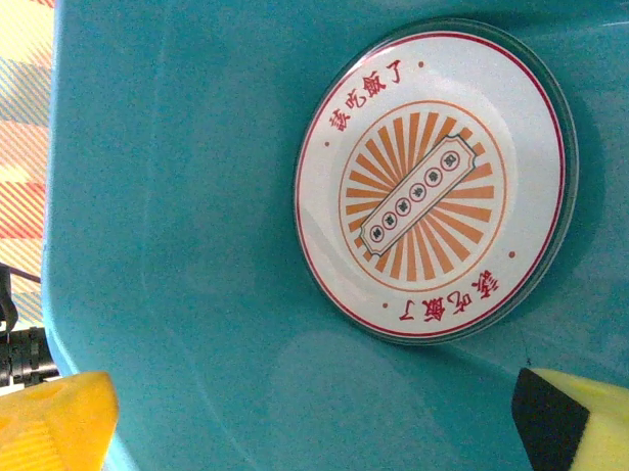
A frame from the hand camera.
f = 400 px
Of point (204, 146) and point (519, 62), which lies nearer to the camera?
point (519, 62)

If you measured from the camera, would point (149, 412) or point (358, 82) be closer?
point (149, 412)

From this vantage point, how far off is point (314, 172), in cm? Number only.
28.2

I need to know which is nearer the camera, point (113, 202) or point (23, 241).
point (113, 202)

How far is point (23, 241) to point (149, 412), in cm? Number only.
61.2

